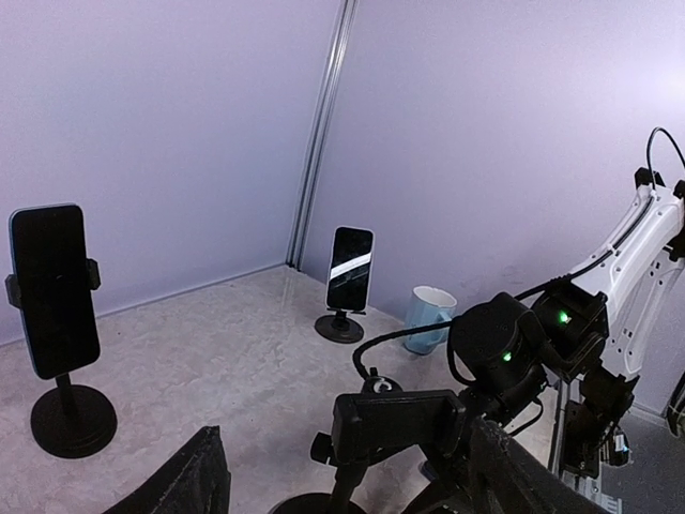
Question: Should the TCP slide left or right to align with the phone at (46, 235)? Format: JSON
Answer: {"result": "left"}

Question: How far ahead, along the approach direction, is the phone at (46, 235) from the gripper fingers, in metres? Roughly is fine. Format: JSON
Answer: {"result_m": 0.16}

